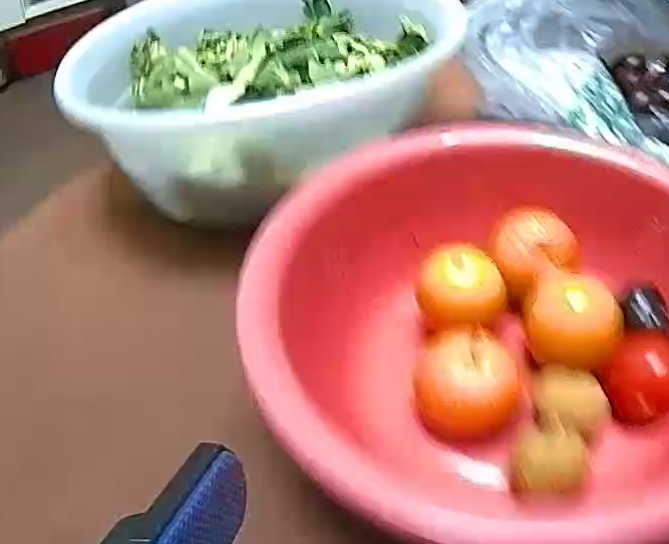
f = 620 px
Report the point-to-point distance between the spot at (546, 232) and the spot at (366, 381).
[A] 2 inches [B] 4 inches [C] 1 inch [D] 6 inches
B

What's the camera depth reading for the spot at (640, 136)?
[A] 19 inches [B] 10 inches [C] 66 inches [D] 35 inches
B

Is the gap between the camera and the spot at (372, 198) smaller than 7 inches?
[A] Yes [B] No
B

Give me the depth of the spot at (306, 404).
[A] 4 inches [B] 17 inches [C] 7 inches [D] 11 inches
C

